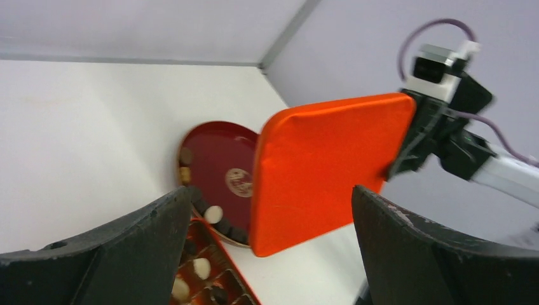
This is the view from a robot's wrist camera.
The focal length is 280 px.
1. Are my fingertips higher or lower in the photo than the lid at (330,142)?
lower
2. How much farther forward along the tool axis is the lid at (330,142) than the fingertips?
around 9.1 centimeters
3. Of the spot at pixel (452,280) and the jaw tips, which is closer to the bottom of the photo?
the spot at pixel (452,280)
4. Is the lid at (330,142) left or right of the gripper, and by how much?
right by 5.5 centimeters
